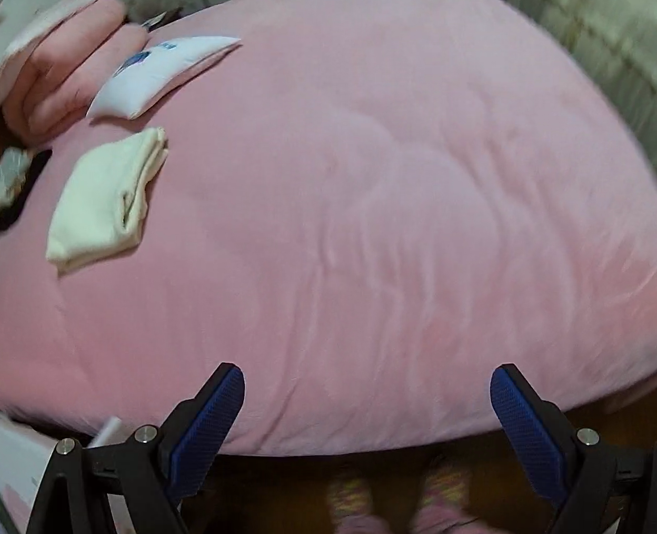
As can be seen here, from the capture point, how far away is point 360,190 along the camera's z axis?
45.8cm

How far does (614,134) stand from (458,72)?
1.144ft

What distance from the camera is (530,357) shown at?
32.0 cm

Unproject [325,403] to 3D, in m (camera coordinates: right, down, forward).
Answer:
(-0.006, 0.156, 0.354)

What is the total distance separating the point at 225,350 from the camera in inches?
15.80

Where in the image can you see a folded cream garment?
(101, 198)

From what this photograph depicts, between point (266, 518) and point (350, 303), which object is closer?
point (350, 303)

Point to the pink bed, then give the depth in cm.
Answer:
(391,212), 43.2 cm

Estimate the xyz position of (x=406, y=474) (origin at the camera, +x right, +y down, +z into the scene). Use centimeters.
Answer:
(19.2, 54.1, 71.0)

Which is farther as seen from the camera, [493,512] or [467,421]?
[493,512]

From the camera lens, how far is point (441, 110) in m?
0.501

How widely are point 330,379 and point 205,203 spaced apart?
347 millimetres

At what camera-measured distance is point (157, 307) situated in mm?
448

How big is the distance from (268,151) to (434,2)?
78.3 cm

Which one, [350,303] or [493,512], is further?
[493,512]

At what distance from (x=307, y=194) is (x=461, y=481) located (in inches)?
29.49

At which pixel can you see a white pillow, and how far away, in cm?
(160, 74), 65.2 cm

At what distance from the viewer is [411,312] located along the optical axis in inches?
14.62

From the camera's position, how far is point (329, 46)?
671 mm

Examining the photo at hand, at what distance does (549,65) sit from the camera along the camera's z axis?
0.529 m
